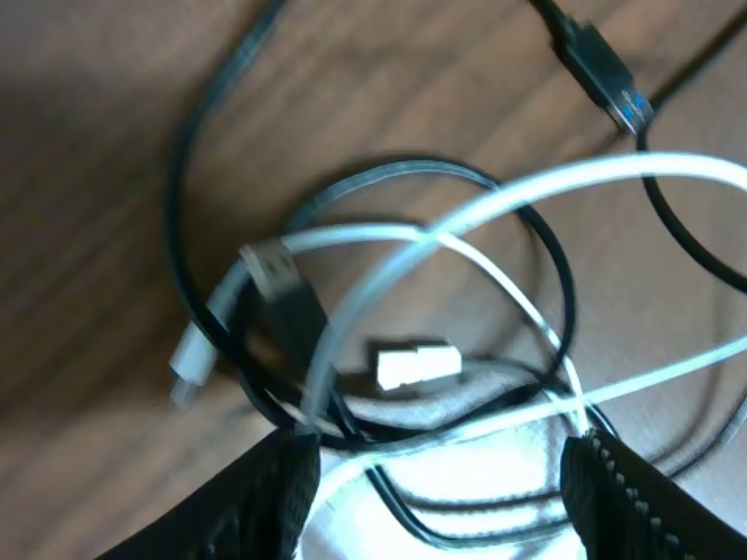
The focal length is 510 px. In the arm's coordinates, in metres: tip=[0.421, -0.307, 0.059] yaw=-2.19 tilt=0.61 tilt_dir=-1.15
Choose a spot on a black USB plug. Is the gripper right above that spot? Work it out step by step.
Black USB plug: pixel (592, 63)
Going straight down, the gripper lands at: (369, 401)
Error right in the picture ~ 0.074 m
Error up in the picture ~ 0.114 m
Picture right, in the arm's axes = (cos(yaw), sin(yaw)) = (cos(-2.19), sin(-2.19)) = (-0.580, -0.814)
Picture up, in the arm's axes = (-sin(yaw), cos(yaw)) = (0.814, -0.580)
Move = error right * picture right + error up * picture up = 0.074 * (-0.580, -0.814) + 0.114 * (0.814, -0.580) = (0.050, -0.126) m
New position = tip + move = (0.421, -0.307) + (0.050, -0.126) = (0.471, -0.433) m
Distance to move = sqrt(0.050**2 + (-0.126)**2) = 0.136 m
Lined up (within 0.02 m)? 0.136 >= 0.02, so no
